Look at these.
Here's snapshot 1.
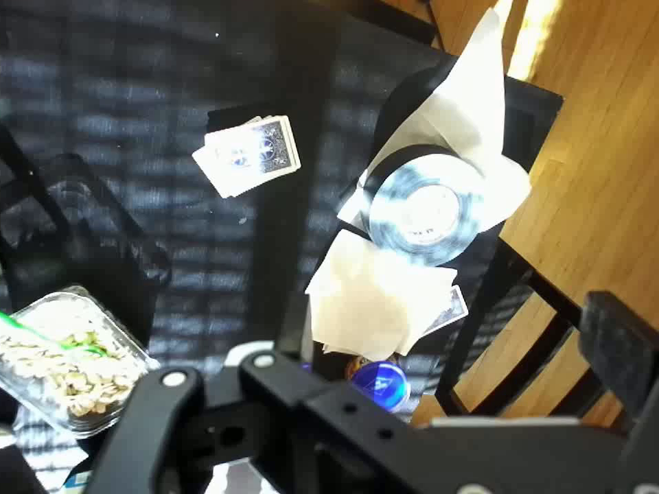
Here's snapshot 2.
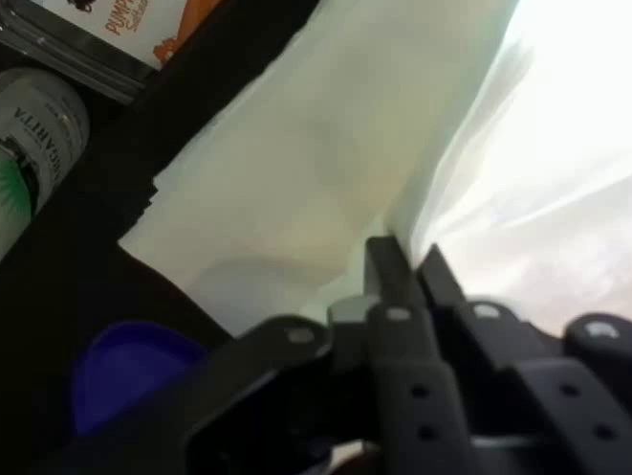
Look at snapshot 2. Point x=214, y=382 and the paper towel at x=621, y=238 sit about 137 mm from each other.
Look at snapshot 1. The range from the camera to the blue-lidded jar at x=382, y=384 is 732 mm.
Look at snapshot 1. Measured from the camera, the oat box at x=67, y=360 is 620 mm away.
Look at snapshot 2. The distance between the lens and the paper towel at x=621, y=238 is 198 mm.
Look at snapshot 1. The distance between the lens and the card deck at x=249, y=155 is 592 mm.
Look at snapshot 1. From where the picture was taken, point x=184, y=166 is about 587 mm away.
